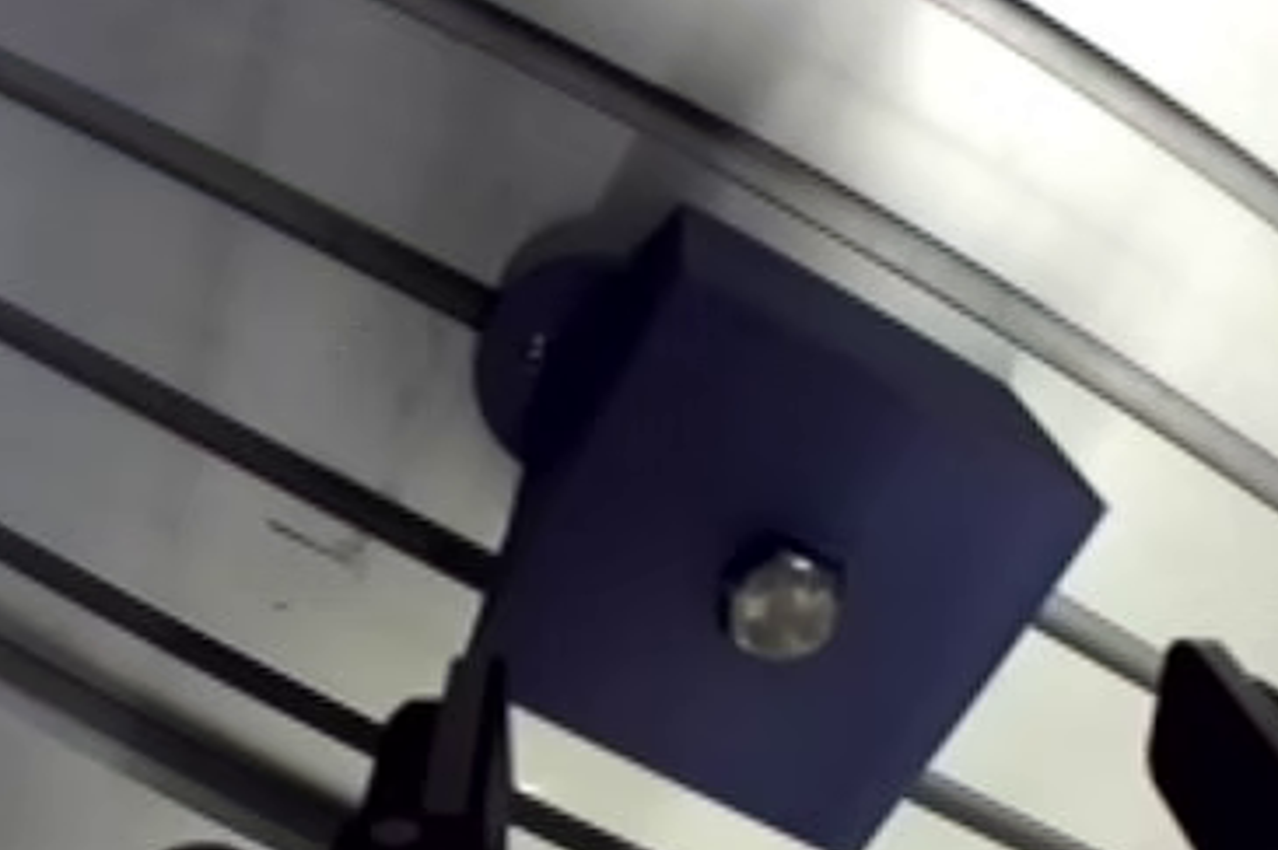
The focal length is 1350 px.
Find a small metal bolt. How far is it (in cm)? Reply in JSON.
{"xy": [786, 592], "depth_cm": 19.9}
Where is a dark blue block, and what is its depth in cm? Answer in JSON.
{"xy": [754, 421], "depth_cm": 19.4}
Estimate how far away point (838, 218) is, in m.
0.26
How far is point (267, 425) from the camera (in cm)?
27.2
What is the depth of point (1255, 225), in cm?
24.4
